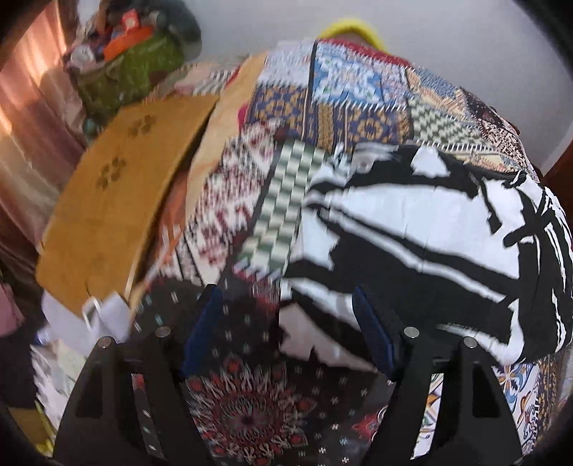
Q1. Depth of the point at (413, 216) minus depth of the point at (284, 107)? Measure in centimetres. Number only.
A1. -12

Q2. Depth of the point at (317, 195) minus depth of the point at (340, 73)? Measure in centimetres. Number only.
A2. -11

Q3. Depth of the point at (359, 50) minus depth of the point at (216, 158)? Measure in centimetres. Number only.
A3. 10

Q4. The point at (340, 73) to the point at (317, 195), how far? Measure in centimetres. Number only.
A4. 29

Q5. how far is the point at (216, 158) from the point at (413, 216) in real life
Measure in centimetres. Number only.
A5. 24

